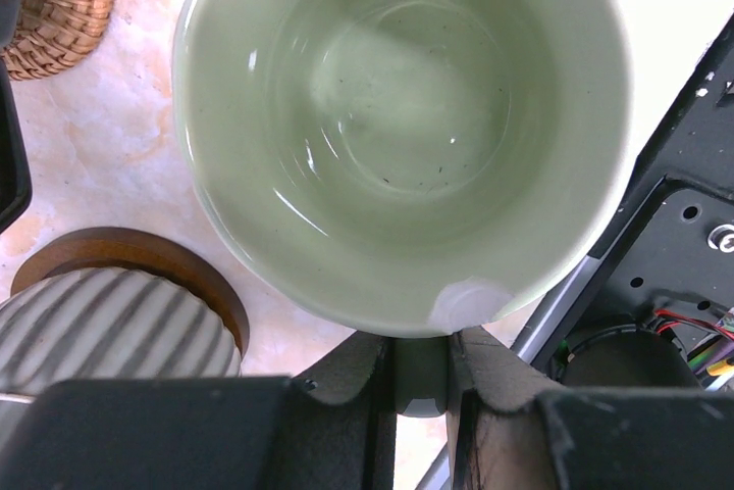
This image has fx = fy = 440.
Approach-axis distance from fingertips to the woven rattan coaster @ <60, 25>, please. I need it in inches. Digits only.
3.1
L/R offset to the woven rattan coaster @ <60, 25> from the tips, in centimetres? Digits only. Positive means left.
+12.9
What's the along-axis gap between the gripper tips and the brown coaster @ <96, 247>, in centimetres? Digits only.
4.3
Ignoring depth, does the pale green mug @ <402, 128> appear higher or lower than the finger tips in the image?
Higher.
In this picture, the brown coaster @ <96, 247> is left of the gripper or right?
left
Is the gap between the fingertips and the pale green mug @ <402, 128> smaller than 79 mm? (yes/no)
Yes.
